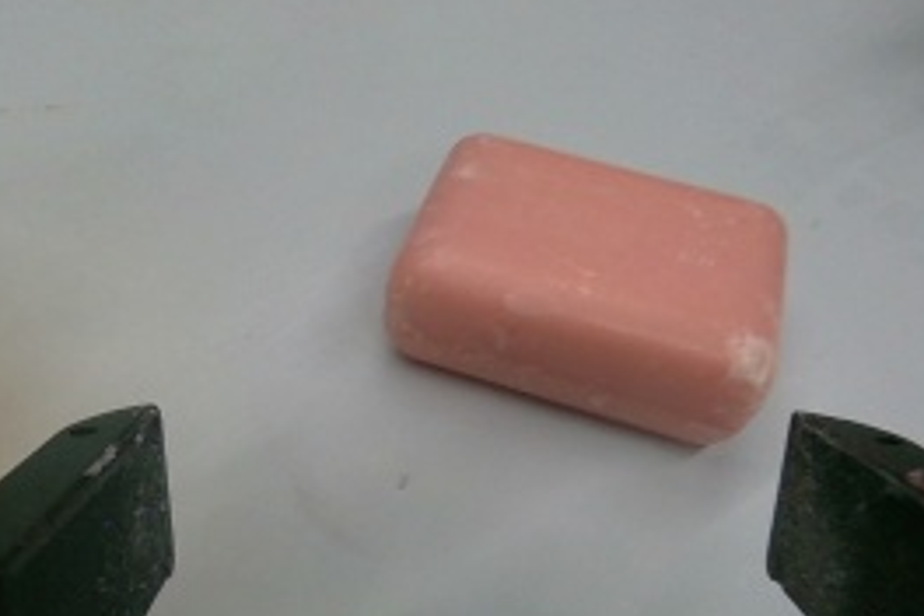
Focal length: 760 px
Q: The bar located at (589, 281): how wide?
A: 7.4cm, roughly.
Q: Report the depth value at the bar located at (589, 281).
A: About 14.7cm from the camera.
